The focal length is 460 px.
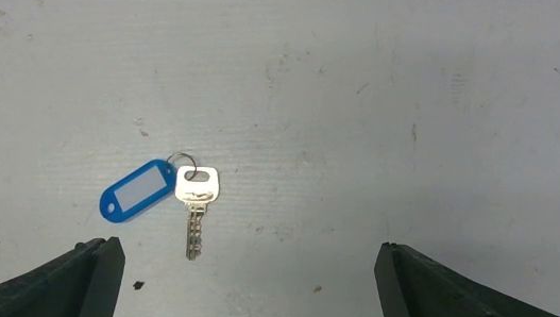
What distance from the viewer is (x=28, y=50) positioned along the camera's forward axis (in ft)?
0.896

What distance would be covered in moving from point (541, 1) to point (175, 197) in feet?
0.760

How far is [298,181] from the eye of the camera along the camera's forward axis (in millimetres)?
261

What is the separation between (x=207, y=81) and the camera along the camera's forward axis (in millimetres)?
268

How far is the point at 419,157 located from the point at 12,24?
0.827 ft

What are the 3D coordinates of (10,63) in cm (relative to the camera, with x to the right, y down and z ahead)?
(-16.2, -5.7, 27.3)

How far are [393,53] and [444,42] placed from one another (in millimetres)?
29

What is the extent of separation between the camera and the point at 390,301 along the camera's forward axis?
13.5 centimetres

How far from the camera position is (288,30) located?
27.0 centimetres

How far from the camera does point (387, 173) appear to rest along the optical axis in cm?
26.0

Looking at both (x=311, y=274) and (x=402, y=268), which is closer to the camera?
(x=402, y=268)

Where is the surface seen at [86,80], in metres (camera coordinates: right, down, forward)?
(-0.114, -0.046, 0.270)

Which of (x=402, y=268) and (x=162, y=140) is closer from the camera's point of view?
(x=402, y=268)

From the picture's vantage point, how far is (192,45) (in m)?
0.271

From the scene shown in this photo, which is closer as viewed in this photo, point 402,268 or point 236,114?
point 402,268

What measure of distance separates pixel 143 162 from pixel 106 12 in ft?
0.303

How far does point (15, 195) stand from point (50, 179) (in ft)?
0.078

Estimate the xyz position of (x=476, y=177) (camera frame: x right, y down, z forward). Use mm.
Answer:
(108, 11, 258)

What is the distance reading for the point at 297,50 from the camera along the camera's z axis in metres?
0.269

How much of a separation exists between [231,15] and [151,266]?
0.152 meters

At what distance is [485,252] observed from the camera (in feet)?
0.833
